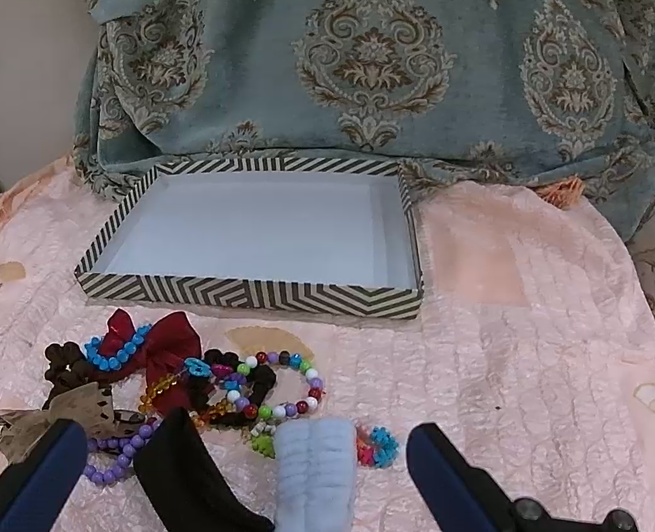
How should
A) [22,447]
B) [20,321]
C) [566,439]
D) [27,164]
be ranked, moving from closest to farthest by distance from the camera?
[22,447] < [566,439] < [20,321] < [27,164]

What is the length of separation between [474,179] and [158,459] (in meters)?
0.456

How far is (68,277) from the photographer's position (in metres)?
0.356

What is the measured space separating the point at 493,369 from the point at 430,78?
37.2 cm

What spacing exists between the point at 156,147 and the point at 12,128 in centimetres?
40.6

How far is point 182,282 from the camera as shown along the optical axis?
316 millimetres

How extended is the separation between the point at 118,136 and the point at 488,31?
1.801 ft

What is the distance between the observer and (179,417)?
20.6 centimetres

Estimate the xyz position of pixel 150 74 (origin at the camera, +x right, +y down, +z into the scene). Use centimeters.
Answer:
(-24.3, -29.5, 48.6)

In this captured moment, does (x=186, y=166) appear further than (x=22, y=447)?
Yes

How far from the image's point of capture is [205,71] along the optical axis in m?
0.470

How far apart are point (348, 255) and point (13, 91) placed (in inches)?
28.53

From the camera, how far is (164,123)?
0.511 metres

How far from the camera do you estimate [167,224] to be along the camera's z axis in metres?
0.432

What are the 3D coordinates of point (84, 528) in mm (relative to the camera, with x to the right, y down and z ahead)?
(-152, 171, 174)

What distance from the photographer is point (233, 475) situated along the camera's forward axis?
21.7 centimetres

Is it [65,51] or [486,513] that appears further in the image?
[65,51]

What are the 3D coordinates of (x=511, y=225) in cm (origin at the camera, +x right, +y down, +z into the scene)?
(22.7, -5.4, 43.8)

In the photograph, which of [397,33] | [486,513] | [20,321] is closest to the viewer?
[486,513]

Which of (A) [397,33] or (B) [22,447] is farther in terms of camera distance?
(A) [397,33]

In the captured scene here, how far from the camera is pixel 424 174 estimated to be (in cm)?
48.3

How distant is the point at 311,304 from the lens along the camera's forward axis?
0.324 m

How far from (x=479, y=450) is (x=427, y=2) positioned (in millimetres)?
507
